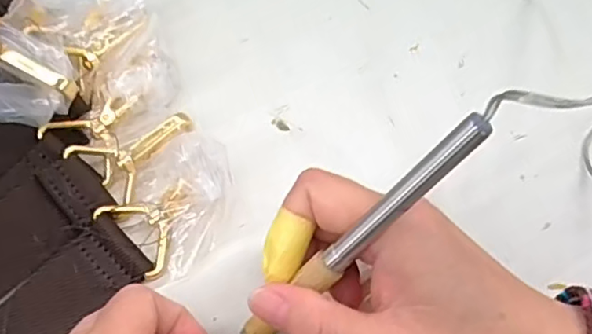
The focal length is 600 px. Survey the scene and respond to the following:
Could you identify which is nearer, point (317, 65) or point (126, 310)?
point (126, 310)

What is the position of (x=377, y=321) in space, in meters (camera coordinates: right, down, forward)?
(0.028, 0.053, 0.208)

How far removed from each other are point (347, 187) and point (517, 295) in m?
0.07

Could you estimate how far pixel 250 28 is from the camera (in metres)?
0.36

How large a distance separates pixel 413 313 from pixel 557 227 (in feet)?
0.43

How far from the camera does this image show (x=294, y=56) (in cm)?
35.5

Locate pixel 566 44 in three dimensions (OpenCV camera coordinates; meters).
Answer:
(0.164, -0.074, 0.372)

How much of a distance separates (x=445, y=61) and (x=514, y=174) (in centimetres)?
8.2

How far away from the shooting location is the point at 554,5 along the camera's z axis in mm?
386

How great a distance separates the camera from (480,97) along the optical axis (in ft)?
1.13

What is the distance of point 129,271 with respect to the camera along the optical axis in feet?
0.88

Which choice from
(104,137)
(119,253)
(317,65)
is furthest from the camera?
(317,65)

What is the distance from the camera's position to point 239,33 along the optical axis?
0.36m

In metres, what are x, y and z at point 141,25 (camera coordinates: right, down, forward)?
(-0.081, -0.074, 0.314)

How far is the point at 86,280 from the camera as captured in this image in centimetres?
26.3

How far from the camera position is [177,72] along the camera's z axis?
1.098ft

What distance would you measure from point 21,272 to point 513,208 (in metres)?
0.24

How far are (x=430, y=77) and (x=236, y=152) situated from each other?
0.12 meters

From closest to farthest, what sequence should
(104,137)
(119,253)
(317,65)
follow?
1. (119,253)
2. (104,137)
3. (317,65)

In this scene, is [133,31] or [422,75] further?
[422,75]

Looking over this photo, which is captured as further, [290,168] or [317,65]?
[317,65]

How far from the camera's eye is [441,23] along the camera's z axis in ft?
1.24

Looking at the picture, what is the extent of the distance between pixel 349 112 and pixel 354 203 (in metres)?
0.13
